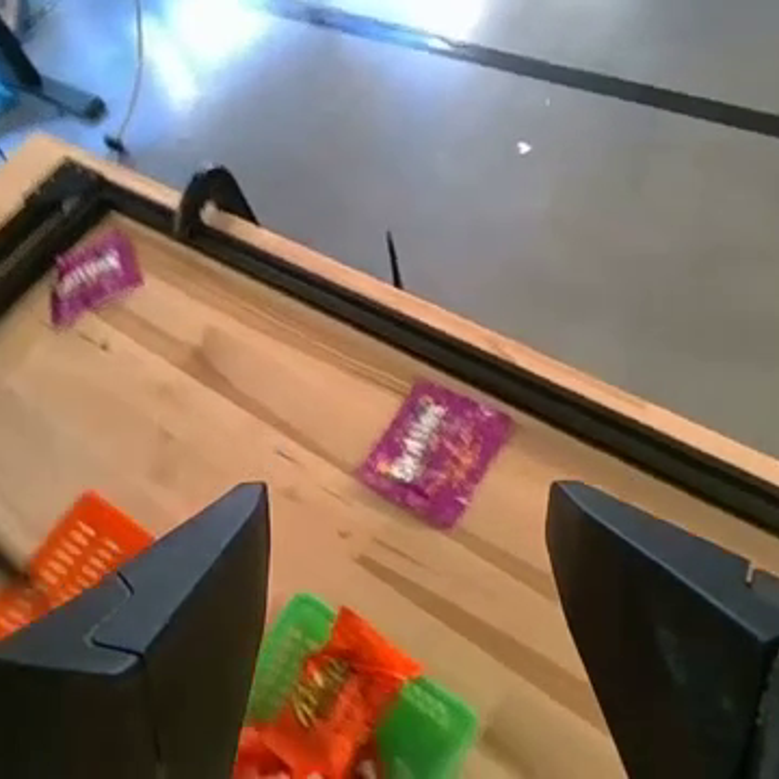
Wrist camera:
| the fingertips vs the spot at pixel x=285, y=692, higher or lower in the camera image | Higher. |
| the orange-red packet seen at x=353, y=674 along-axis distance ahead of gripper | 17.6 cm. |
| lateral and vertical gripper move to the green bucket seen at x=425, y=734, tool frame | Right: 2.1 cm / down: 21.2 cm. |
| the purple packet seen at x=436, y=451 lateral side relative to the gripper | Right. |
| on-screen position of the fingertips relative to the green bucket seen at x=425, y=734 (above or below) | Above. |
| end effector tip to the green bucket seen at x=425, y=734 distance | 26.6 cm. |
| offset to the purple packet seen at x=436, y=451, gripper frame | Right: 3.8 cm / down: 13.8 cm / forward: 31.6 cm. |
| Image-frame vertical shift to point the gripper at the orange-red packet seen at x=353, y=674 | Down. |
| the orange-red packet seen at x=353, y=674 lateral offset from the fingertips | Left: 1.3 cm. |
